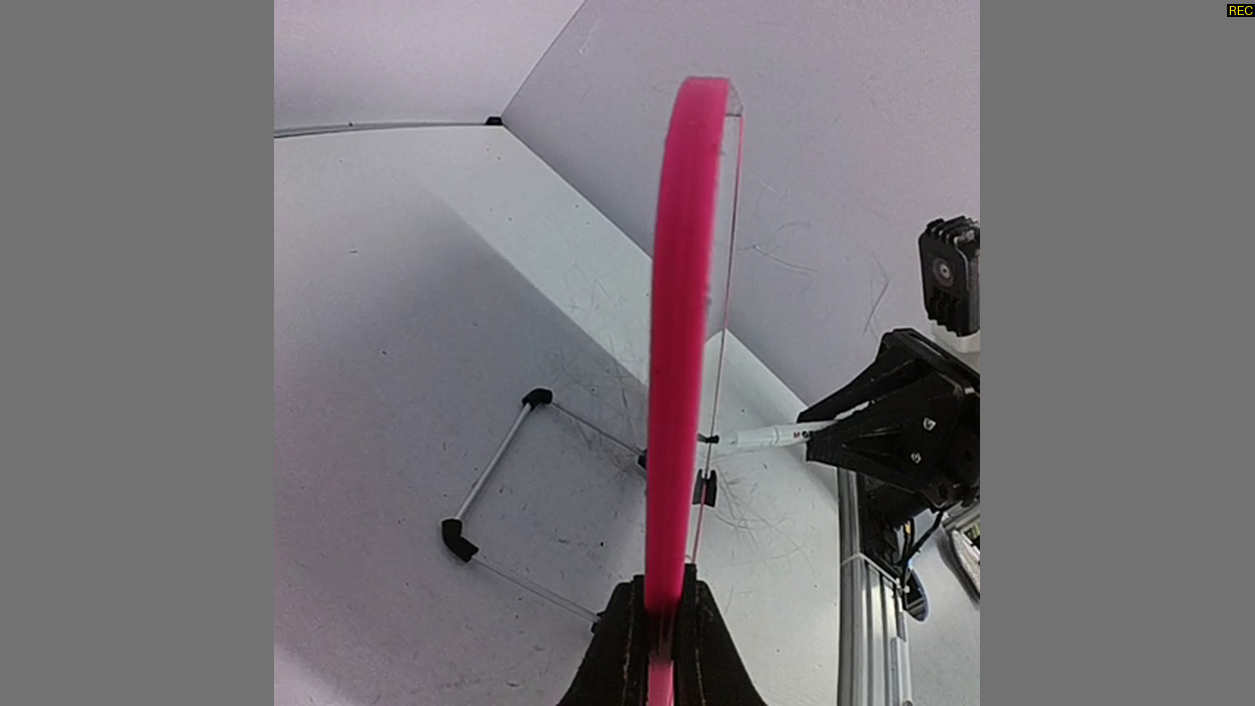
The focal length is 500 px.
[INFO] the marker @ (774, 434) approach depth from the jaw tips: 12.4 centimeters
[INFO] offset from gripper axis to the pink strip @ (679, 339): right: 0.1 centimeters, up: 6.1 centimeters
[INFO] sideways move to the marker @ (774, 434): right: 5.0 centimeters
